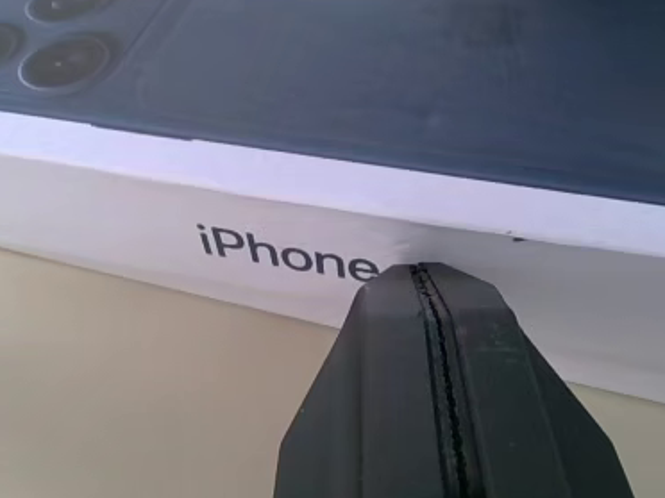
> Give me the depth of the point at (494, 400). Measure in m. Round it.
It's 0.06 m away.
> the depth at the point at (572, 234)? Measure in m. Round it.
Maybe 0.09 m.
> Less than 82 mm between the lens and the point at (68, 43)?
No
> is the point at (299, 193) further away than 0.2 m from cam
No
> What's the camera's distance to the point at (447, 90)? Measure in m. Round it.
0.11 m.
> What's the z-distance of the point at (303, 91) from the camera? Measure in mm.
110 mm, roughly.
